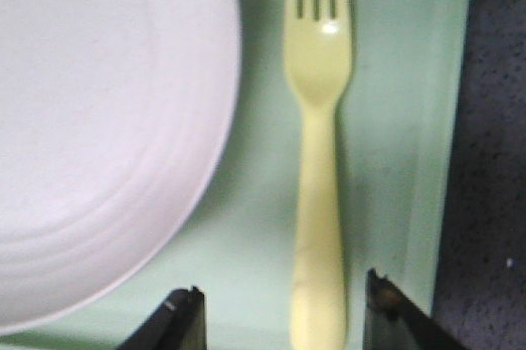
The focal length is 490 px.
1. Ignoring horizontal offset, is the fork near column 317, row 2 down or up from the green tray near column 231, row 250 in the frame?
Up.
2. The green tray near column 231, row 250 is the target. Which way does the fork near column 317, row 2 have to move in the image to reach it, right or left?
Left.
